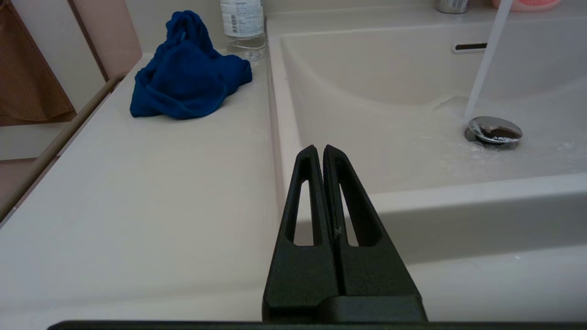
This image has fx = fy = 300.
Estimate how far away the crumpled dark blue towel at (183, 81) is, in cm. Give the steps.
Real size ≈ 9.3 cm
Endpoints: (154, 55), (215, 111)
Apparent size = √((215 - 154)² + (111 - 55)²) = 83 px
Distance = focal length × real size / apparent size = 300 × 9.3 / 83 = 33.6 cm
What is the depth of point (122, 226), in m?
0.23
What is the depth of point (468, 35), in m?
0.44
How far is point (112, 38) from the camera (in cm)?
51.4
